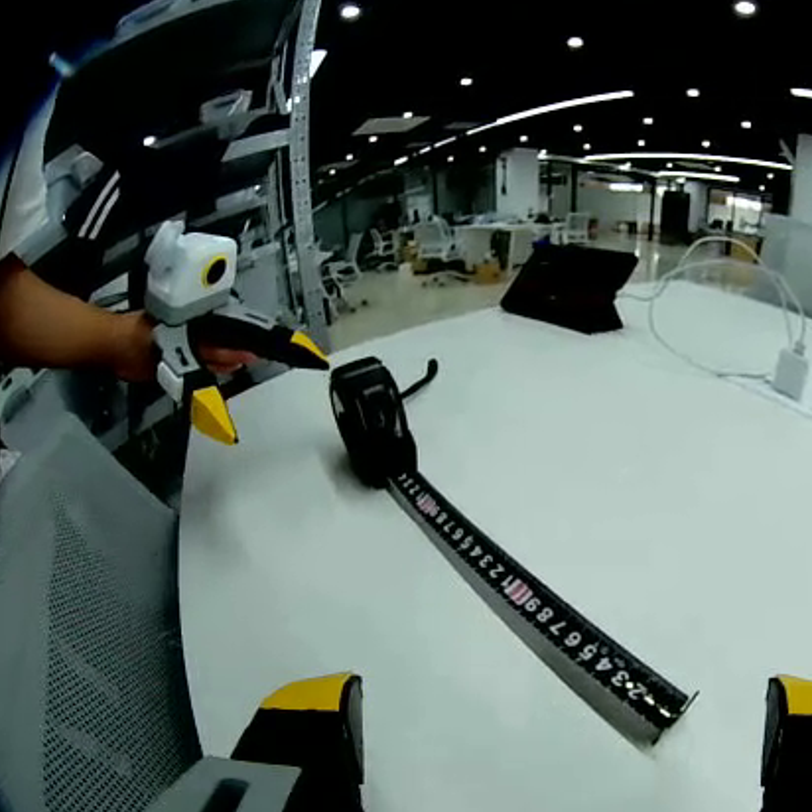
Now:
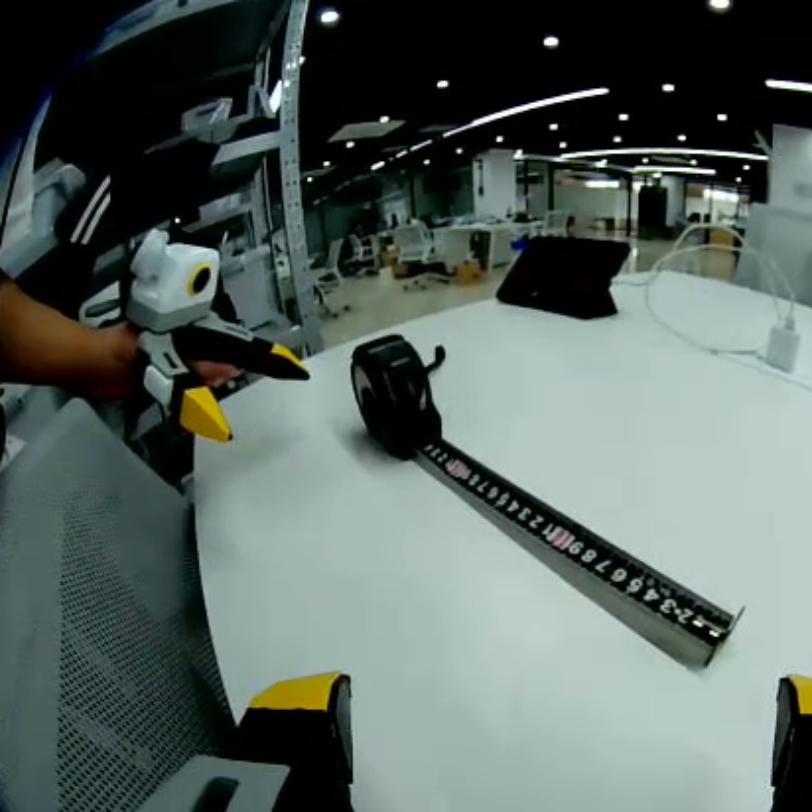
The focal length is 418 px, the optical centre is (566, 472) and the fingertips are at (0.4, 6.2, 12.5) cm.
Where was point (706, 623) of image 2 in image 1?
[658, 702]
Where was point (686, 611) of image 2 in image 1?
[639, 686]
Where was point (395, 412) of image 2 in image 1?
[368, 440]
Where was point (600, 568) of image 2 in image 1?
[554, 630]
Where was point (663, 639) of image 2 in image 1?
[611, 713]
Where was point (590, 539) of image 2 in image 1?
[547, 596]
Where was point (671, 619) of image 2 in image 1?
[620, 695]
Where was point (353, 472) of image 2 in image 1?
[329, 496]
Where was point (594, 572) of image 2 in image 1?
[547, 634]
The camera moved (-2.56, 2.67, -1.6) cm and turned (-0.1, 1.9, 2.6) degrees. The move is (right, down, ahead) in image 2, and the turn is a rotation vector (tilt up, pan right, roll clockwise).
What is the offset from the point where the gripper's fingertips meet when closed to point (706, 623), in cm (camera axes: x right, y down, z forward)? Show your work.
Same point in image 1: (658, 702)
Lens distortion: too large to triangulate
Depth by eye ~ 17.2 cm
Right of the camera ~ 6.3 cm
Down from the camera ~ 6.8 cm
Offset = (right, down, depth) - fingertips = (6.3, 6.8, 17.2) - (0.4, 6.2, 12.5) = (5.9, 0.6, 4.7) cm
Between the fingers? no
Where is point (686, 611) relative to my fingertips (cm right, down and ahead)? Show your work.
Same point in image 1: (639, 686)
Lens distortion: too large to triangulate
Depth by eye ~ 17.9 cm
Right of the camera ~ 5.5 cm
Down from the camera ~ 6.4 cm
Offset = (right, down, depth) - fingertips = (5.5, 6.4, 17.9) - (0.4, 6.2, 12.5) = (5.1, 0.2, 5.4) cm
Between the fingers? no
